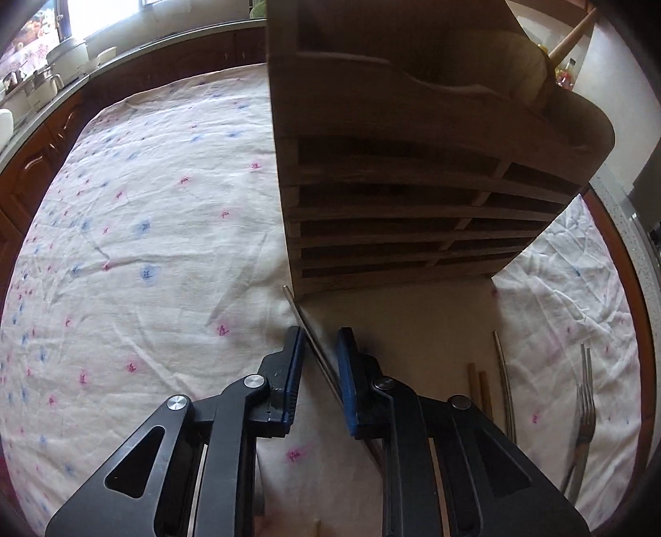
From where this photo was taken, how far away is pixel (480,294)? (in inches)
5.6 inches.

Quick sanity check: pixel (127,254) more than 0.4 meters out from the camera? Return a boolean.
False

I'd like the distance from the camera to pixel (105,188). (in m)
0.175 meters.

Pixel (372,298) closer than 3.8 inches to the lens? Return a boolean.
False

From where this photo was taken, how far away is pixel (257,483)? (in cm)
8.7 centimeters.

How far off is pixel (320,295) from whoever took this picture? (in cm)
13.7 centimeters.

